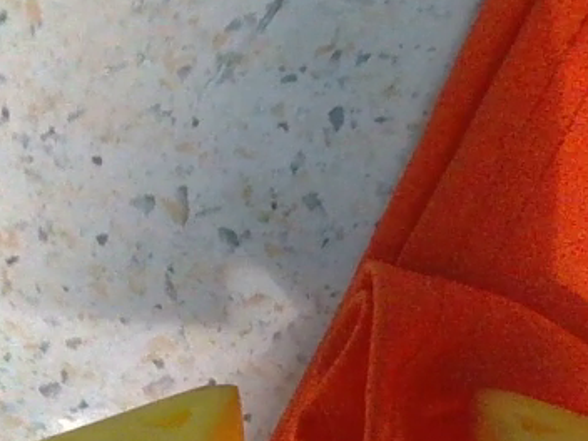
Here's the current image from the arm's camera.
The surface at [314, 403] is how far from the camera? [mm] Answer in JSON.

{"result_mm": 92}

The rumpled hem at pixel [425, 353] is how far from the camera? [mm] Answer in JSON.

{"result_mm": 95}

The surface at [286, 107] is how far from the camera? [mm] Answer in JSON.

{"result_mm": 101}

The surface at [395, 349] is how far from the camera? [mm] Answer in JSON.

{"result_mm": 91}

